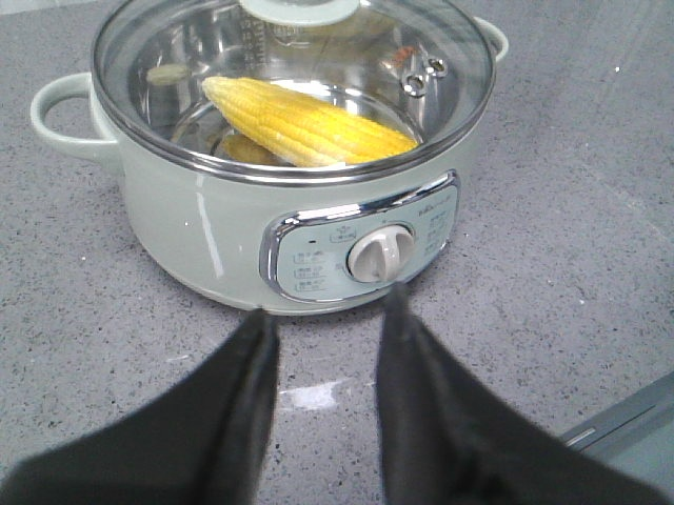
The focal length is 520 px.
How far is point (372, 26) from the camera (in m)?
0.390
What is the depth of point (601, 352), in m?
0.342
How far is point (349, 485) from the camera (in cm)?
28.0
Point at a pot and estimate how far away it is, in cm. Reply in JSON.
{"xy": [284, 239], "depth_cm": 26.0}
